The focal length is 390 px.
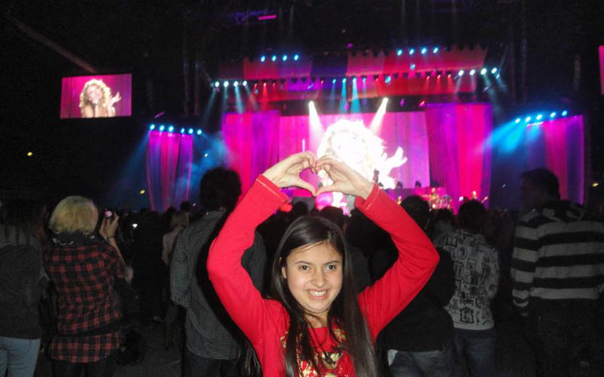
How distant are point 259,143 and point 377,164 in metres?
4.06

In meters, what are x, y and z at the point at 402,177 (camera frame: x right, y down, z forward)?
(3.20, -0.35, 12.39)

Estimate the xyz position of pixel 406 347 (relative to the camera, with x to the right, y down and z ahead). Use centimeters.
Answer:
(67, 101, 249)

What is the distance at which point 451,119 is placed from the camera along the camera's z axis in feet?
41.0

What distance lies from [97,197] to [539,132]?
15086 millimetres

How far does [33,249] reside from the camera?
2.69m

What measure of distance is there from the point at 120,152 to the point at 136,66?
3.49m

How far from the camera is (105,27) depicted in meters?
9.84

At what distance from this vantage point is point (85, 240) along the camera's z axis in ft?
8.13

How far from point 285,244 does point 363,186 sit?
0.39 metres

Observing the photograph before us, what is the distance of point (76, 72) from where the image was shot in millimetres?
11984

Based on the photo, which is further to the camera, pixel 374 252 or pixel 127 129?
pixel 127 129

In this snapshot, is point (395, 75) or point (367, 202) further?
point (395, 75)

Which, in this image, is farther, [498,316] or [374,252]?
[498,316]

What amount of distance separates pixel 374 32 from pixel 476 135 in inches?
187

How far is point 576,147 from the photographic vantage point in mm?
10672

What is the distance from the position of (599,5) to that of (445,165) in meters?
5.41

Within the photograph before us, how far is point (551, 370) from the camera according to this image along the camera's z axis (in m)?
2.82

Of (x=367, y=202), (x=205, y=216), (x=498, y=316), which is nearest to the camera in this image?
(x=367, y=202)

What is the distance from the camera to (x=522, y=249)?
2889 mm

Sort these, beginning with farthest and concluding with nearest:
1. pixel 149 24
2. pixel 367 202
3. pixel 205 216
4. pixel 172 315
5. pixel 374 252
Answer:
pixel 149 24 → pixel 172 315 → pixel 374 252 → pixel 205 216 → pixel 367 202

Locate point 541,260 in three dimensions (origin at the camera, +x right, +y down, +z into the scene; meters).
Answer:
(1.76, 0.53, 2.86)

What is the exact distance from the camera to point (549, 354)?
284 cm
